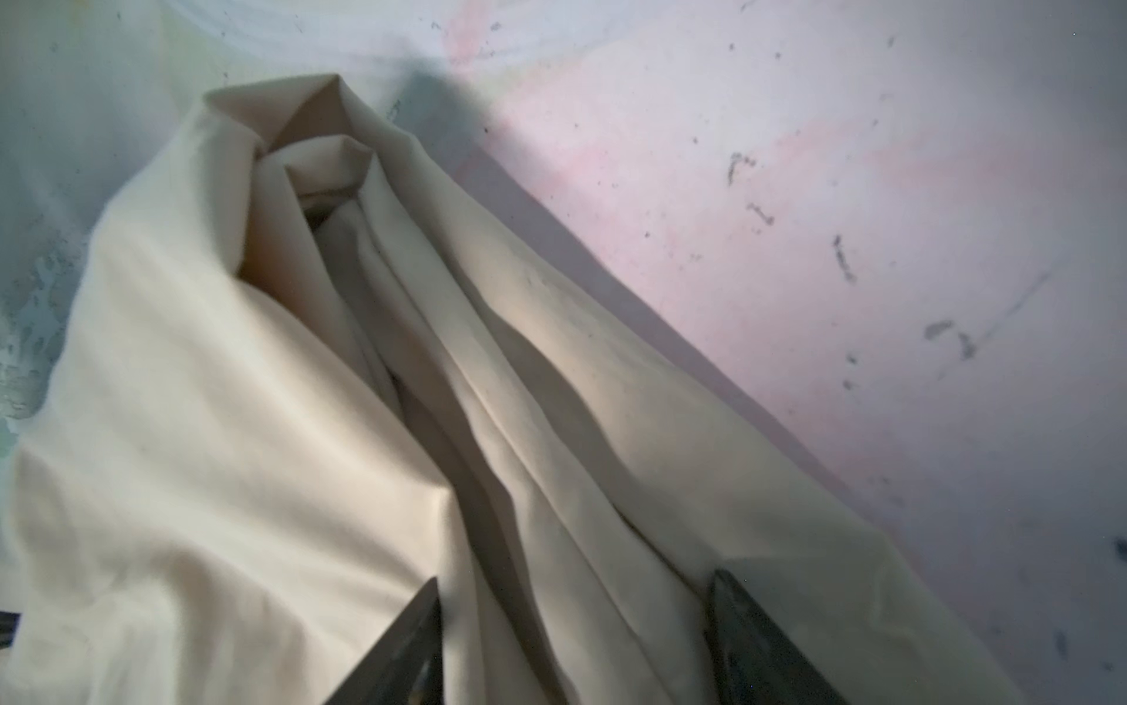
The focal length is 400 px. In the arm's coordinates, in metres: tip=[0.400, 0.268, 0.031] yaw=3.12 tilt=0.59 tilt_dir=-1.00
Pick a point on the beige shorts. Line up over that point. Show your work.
Beige shorts: pixel (244, 457)
Where the gripper would land: (567, 592)
Error right in the picture ≈ -0.073 m
Error up in the picture ≈ 0.029 m
Picture right, in the arm's axes = (cos(yaw), sin(yaw)) = (cos(3.12), sin(3.12)) = (-1.000, 0.022)
Picture up, in the arm's axes = (-sin(yaw), cos(yaw)) = (-0.022, -1.000)
Move = error right * picture right + error up * picture up = -0.073 * (-1.000, 0.022) + 0.029 * (-0.022, -1.000) = (0.072, -0.031) m
Target = tip + move = (0.400, 0.268) + (0.072, -0.031) = (0.472, 0.237) m
Length of the move = sqrt(0.072^2 + (-0.031)^2) = 0.078 m
Lined up before the move (within 0.02 m)? 0.078 >= 0.02, so no
